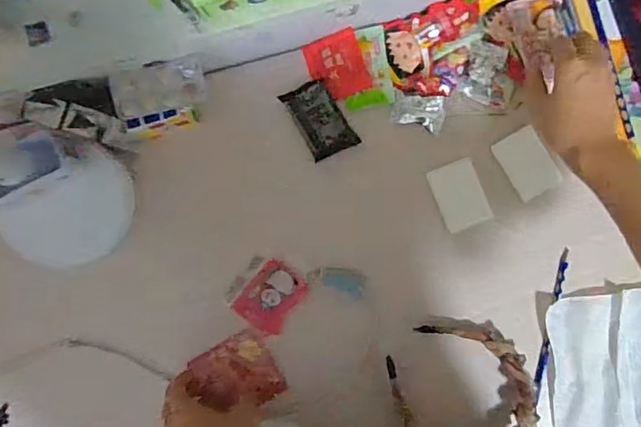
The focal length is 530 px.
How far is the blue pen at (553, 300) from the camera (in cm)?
58.5
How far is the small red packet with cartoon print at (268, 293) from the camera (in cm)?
58.3
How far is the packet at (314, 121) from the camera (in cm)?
57.7
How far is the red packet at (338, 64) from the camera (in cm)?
57.9
